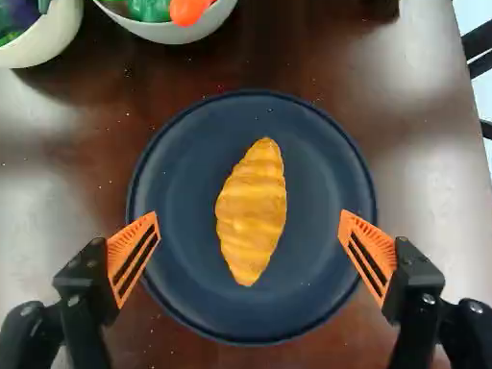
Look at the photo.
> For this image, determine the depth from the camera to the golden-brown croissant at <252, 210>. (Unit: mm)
204 millimeters
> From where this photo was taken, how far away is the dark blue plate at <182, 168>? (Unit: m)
0.247 meters
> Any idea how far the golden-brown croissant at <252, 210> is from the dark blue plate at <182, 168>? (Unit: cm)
9.5 centimeters
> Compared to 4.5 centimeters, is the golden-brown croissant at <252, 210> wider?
yes
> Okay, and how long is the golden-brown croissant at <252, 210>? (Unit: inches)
5.1 inches
